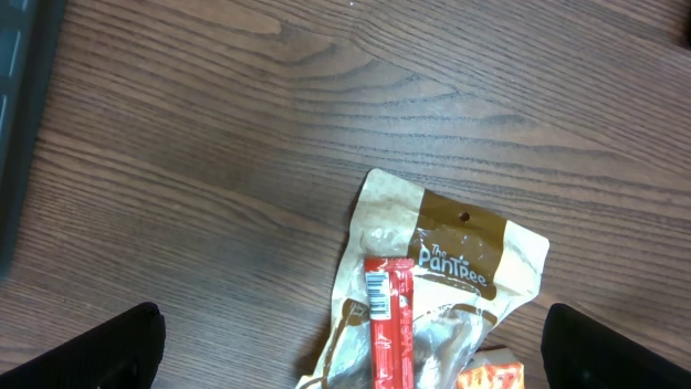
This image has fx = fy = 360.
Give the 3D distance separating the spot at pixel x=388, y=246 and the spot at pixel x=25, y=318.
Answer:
27.8 cm.
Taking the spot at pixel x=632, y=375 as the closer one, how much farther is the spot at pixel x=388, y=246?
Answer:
18.5 cm.
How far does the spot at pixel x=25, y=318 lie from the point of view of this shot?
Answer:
27.0 cm.
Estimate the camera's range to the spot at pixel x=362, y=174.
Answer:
26.4 cm.
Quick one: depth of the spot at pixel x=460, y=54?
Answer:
25.5 cm.
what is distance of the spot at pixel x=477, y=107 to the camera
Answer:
26.1 cm.
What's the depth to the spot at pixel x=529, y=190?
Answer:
27.3 cm.
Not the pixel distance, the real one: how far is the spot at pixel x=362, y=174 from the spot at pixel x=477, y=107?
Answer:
9.7 cm.
